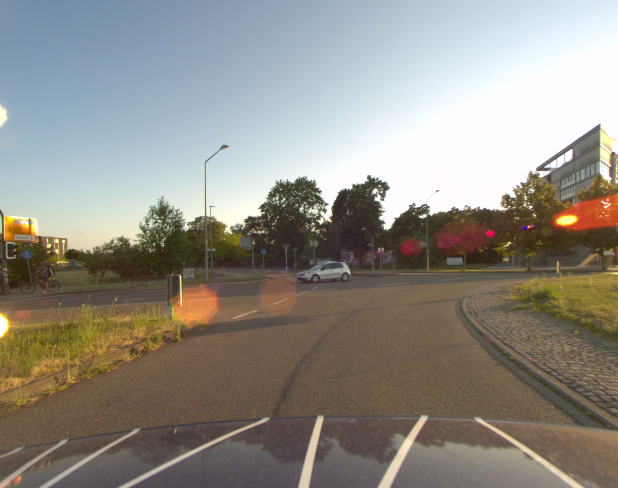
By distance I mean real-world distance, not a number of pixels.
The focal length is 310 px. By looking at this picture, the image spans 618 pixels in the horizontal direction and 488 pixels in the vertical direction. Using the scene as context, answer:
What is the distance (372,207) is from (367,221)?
8.91 feet

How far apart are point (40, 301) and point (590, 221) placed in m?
53.9

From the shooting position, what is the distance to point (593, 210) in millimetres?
37594

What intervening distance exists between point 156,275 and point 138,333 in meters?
26.6

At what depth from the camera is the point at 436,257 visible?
63.9m

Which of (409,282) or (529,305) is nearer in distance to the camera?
(529,305)

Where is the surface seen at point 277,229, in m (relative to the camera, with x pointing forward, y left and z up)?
(67.23, 6.75, 3.07)

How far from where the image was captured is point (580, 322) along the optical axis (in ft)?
20.3

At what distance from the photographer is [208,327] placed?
8.01 metres

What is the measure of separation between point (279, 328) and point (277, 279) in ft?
70.2

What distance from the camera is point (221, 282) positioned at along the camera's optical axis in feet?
78.6

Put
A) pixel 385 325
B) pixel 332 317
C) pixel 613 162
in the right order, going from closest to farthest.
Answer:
pixel 385 325 → pixel 332 317 → pixel 613 162

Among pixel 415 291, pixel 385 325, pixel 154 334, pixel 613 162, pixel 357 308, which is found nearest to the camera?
pixel 154 334

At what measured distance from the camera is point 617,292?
10.2 m

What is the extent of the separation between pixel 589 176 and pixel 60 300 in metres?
90.4

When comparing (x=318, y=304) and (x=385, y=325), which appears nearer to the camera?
(x=385, y=325)

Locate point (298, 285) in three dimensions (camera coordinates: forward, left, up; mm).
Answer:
(20642, 661, -2842)

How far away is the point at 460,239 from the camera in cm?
3931

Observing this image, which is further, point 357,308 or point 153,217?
point 153,217

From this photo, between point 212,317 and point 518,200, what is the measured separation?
4612 cm

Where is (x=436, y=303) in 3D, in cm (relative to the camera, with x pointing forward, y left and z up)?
(1078, -461, -213)

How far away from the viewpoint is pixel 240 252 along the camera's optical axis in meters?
76.9

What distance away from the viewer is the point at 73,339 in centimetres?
572
